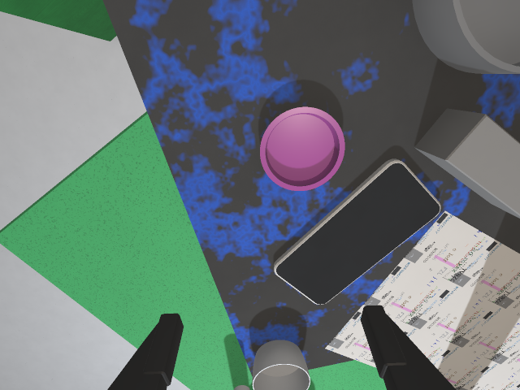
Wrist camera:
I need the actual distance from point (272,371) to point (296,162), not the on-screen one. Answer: About 265 mm.
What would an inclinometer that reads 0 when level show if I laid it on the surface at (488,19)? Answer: About 0°.
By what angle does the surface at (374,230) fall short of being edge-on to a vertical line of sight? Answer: About 90°.
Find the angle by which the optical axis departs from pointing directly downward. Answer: About 23°.
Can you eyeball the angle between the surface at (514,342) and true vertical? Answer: About 90°.
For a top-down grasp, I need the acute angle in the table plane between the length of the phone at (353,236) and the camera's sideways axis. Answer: About 47°.
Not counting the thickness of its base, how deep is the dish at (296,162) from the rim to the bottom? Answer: About 9 mm.
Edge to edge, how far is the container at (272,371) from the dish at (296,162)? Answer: About 191 mm.
